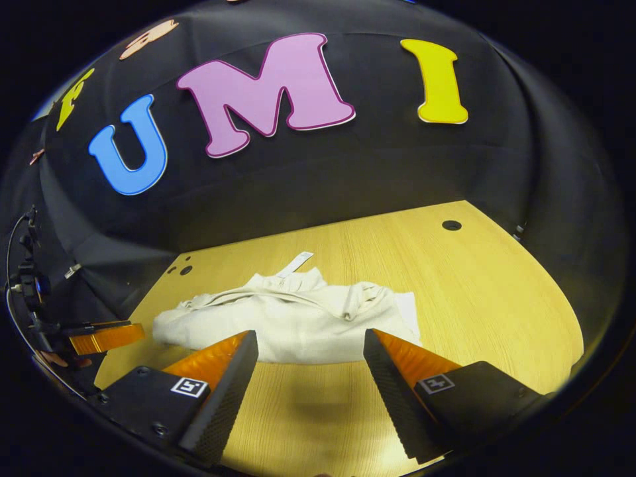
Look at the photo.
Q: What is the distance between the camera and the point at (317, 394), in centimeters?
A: 22.5 cm
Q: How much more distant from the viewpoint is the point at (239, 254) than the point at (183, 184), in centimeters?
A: 17.7 cm
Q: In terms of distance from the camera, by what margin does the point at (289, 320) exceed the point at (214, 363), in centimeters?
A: 27.7 cm
